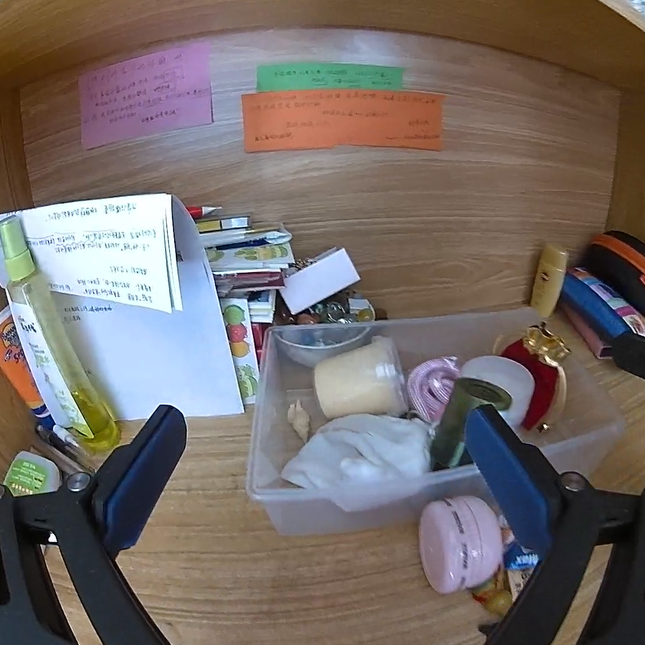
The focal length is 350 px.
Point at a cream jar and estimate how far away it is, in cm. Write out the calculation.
Location: (359, 384)
Opposite edges: (313, 384), (403, 373)
Size in pixels = √((403 - 313)² + (384 - 373)²) = 91 px
True size ≈ 7.1 cm
Depth = focal length · true size / size in pixels = 350 · 7.1 / 91 = 27.3 cm
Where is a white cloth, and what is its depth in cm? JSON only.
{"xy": [360, 448], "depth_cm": 20.3}
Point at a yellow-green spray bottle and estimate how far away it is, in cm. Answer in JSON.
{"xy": [43, 329], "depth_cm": 19.7}
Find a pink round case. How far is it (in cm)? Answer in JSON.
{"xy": [462, 545], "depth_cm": 14.3}
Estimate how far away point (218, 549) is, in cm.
19.3
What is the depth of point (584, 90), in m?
0.303
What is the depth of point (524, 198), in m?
0.383
